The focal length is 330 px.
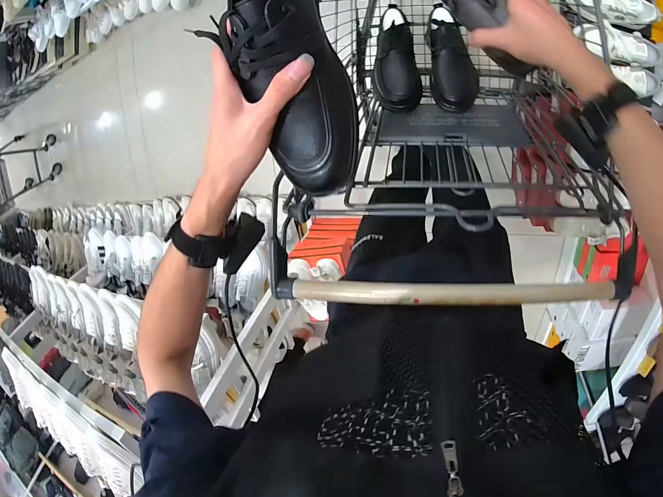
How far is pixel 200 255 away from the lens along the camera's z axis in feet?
1.017

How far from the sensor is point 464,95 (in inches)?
21.52

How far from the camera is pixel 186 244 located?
11.95 inches

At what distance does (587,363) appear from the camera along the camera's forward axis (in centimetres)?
103.9

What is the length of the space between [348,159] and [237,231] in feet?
0.462

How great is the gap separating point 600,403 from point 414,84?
129.2 cm

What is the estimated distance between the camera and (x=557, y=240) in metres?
1.494

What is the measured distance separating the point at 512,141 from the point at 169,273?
533 mm

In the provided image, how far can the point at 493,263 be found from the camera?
0.531 m

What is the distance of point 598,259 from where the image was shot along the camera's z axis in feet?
3.307

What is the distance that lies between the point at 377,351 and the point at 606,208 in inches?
14.12

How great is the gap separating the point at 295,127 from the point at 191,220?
130mm

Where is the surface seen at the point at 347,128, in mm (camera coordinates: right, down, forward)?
(13, -109, 286)

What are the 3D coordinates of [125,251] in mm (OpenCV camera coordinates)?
(-946, 30, 1294)

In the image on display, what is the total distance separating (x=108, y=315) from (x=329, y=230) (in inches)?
34.98

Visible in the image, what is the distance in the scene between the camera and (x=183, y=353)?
340 mm

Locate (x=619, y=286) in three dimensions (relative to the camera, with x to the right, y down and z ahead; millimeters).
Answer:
(399, 64, 329)

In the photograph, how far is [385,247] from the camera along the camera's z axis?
607mm
